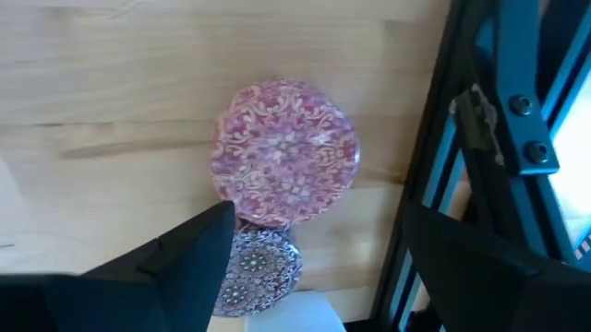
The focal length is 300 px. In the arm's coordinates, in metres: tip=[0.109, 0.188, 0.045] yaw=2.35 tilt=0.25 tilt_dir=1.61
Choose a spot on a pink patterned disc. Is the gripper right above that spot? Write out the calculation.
Pink patterned disc: at (284, 164)
Going straight down, the gripper lands at: (310, 183)
Error right in the picture ~ -0.010 m
Error up in the picture ~ 0.010 m
Picture right, in the arm's axes = (cos(yaw), sin(yaw)) = (cos(2.35), sin(2.35)) = (-0.703, 0.711)
Picture up, in the arm's axes = (-sin(yaw), cos(yaw)) = (-0.711, -0.703)
Move = error right * picture right + error up * picture up = -0.010 * (-0.703, 0.711) + 0.010 * (-0.711, -0.703) = (0.000, -0.014) m
Goal = tip + move = (0.109, 0.188) + (0.000, -0.014) = (0.109, 0.174) m
Length of the move = sqrt(0.000**2 + (-0.014)**2) = 0.014 m
Lined up (within 0.02 m)? 0.014 < 0.02, so yes
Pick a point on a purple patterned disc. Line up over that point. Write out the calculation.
Purple patterned disc: at (263, 270)
Going straight down, the gripper lands at: (310, 183)
Error right in the picture ~ -0.022 m
Error up in the picture ~ -0.049 m
Picture right, in the arm's axes = (cos(yaw), sin(yaw)) = (cos(2.35), sin(2.35)) = (-0.703, 0.711)
Picture up, in the arm's axes = (-sin(yaw), cos(yaw)) = (-0.711, -0.703)
Move = error right * picture right + error up * picture up = -0.022 * (-0.703, 0.711) + (-0.049) * (-0.711, -0.703) = (0.050, 0.019) m
Goal = tip + move = (0.109, 0.188) + (0.050, 0.019) = (0.159, 0.207) m
Length of the move = sqrt(0.050**2 + 0.019**2) = 0.053 m
Lined up already (within 0.02 m)? 0.053 >= 0.02, so no
